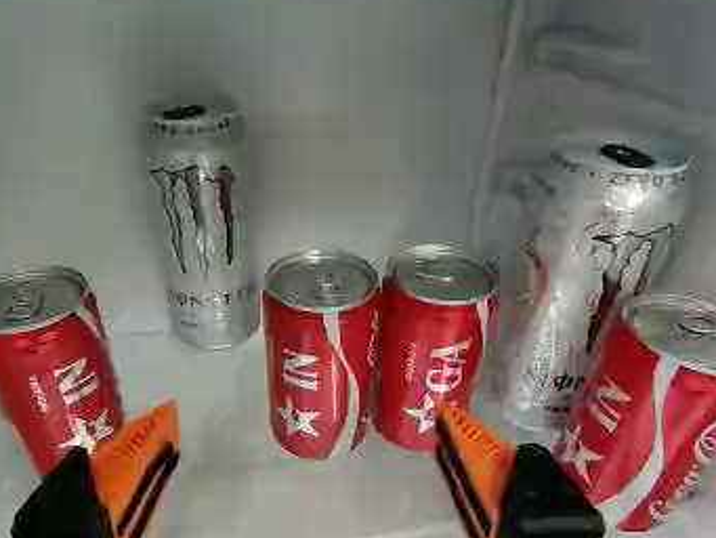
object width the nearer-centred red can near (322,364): 55 mm
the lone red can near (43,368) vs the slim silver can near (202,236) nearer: The lone red can
